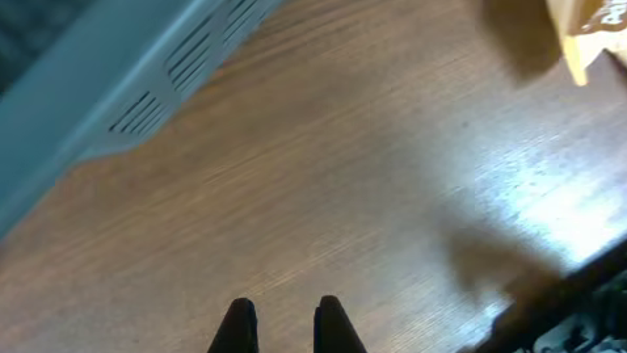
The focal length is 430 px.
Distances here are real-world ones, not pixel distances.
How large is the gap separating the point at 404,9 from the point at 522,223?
22.7cm

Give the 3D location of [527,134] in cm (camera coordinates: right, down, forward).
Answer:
(20.3, -4.0, 40.4)

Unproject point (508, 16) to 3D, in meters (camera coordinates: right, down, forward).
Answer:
(0.185, -0.152, 0.403)

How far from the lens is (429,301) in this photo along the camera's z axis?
0.383 meters

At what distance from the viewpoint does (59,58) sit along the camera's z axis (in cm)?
7.5

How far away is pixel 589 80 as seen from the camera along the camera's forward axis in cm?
41.9

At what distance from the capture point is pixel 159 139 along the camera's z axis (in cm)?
34.1

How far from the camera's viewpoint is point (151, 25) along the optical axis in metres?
0.078

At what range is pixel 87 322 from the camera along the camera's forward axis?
32.9 centimetres

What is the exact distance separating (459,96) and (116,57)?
1.187ft

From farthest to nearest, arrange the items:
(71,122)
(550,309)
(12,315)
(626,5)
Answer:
(550,309) → (626,5) → (12,315) → (71,122)

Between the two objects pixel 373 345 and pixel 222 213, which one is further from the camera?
pixel 373 345

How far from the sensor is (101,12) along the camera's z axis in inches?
2.99

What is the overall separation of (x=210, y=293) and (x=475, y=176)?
0.839 ft

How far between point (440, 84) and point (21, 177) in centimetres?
36.6

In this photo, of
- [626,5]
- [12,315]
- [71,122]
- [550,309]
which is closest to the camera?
[71,122]

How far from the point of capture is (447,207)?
15.26 inches

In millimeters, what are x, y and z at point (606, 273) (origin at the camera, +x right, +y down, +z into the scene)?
(287, 95, 419)

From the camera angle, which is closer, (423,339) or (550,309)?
(423,339)

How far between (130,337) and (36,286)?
0.082 metres

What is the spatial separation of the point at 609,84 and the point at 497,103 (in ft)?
0.415

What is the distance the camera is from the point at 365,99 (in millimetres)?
374
